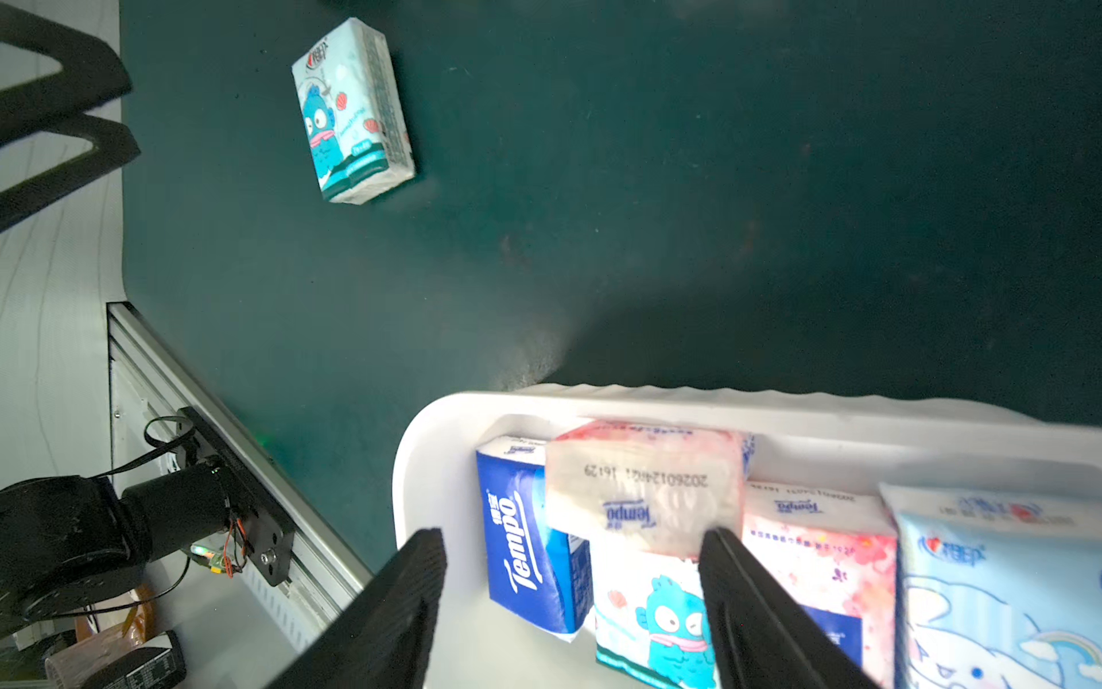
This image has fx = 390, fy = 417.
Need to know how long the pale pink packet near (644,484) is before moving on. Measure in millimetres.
54 millimetres
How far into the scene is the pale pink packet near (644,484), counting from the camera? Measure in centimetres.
10.6 centimetres
